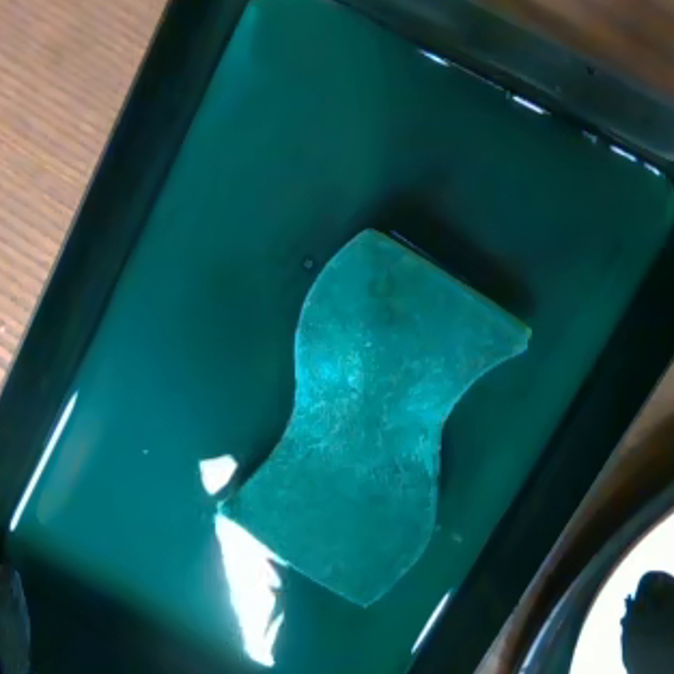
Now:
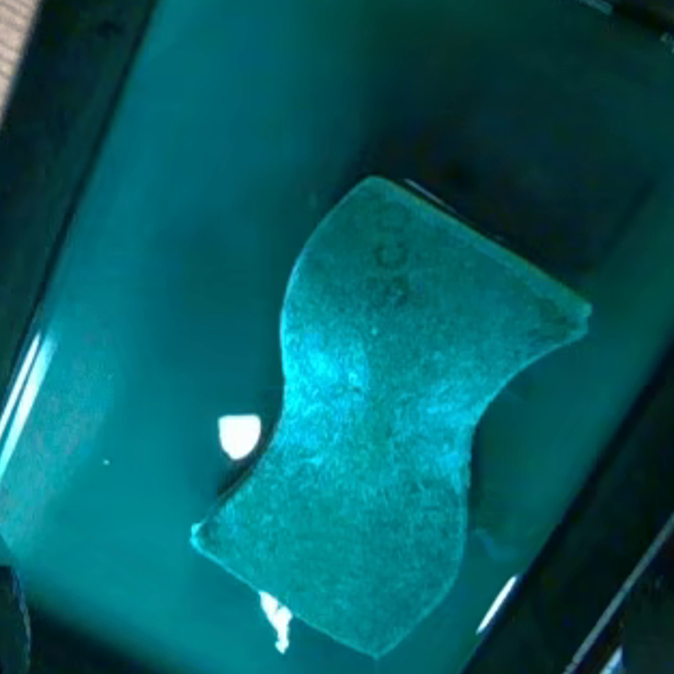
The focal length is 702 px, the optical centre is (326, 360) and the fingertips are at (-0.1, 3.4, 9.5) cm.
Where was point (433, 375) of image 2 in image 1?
[412, 379]
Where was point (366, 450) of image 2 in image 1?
[359, 437]
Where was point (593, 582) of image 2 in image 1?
[535, 544]
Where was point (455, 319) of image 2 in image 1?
[429, 336]
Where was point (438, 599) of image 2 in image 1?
[413, 561]
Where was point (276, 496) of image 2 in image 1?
[288, 475]
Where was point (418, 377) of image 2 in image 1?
[401, 381]
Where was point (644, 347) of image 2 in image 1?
[574, 362]
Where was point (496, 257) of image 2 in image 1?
[461, 291]
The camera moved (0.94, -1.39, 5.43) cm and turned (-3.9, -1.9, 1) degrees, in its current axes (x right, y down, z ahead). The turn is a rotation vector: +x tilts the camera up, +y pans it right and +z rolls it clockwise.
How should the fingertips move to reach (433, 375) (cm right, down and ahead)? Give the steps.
Match in image 1: (412, 379)
Lens distortion: small
Corrected for the turn = (412, 379) rotated by (3.9, 1.9, -1) degrees = (436, 329)
Disparity in y = 329 - 375 = -46 px
Pixels from centre = 329 - 360 = -31 px
Depth = (focal length · move down - pixels from centre · move ahead) / disparity = (702 · (-1.39) - (-31) · 5.43) / (-46) = (-975.78 - (-168.33)) / (-46) = -807.45 / (-46) = 17.6 cm
Right of the camera = (x - centre x) · depth / focal length = (433 - 326) · 17.6 / 702 = 2.7 cm
Down from the camera = (y - centre y) · depth / focal length = (375 - 360) · 17.6 / 702 = 0.4 cm
Offset = (right, down, depth) - fingertips = (2.7, 0.4, 17.6) - (-0.1, 3.4, 9.5) = (2.8, -3.0, 8.1) cm
Between the fingers? no
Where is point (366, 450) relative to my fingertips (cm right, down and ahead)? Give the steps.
Match in image 1: (359, 437)
Lens distortion: small
Corrected for the turn = (359, 437) rotated by (3.9, 1.9, -1) degrees = (383, 388)
Disparity in y = 388 - 450 = -62 px
Pixels from centre = 388 - 360 = 28 px
Depth = (focal length · move down - pixels from centre · move ahead) / disparity = (702 · (-1.39) - 28 · 5.43) / (-62) = (-975.78 - 152.04) / (-62) = -1127.82 / (-62) = 18.2 cm
Right of the camera = (x - centre x) · depth / focal length = (366 - 326) · 18.2 / 702 = 1.0 cm
Down from the camera = (y - centre y) · depth / focal length = (450 - 360) · 18.2 / 702 = 2.3 cm
Offset = (right, down, depth) - fingertips = (1.0, 2.3, 18.2) - (-0.1, 3.4, 9.5) = (1.1, -1.1, 8.7) cm
Between the fingers? no
